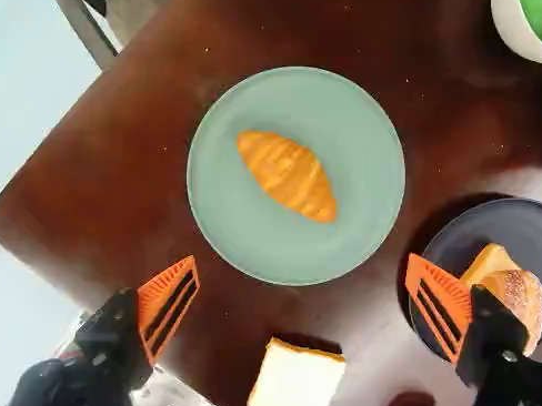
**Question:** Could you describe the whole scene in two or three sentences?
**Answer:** A dark, glossy brown table is seen from above, with a croissant on a pale green plate near the middle and a dark grey plate holding bread-like pieces on the right. What looks like a slice of white bread lies at the bottom, and part of a pale bowl with something green inside shows in the top right corner. The orange-tipped fingers of a gripper reach in from the lower left and lower right.

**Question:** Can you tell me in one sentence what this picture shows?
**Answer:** A two-fingered gripper with orange tips hovers over a dark brown table set with plates and bread-like items, including a croissant on a pale green plate.

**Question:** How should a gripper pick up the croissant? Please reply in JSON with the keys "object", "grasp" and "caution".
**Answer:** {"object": "croissant", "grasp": "close the fingers across its narrow middle, on the two long sides", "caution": "squeeze gently in case it is soft, and avoid pushing down on the plate"}

**Question:** Checking: how far is the round bun seen at (521, 300) from the point at (282, 287) in cm?
**Answer:** 29.0

**Question:** For my depth test, please say which of the point at (118, 364) and the green plate seen at (363, 221) is the farther object.
**Answer:** green plate seen at (363, 221)

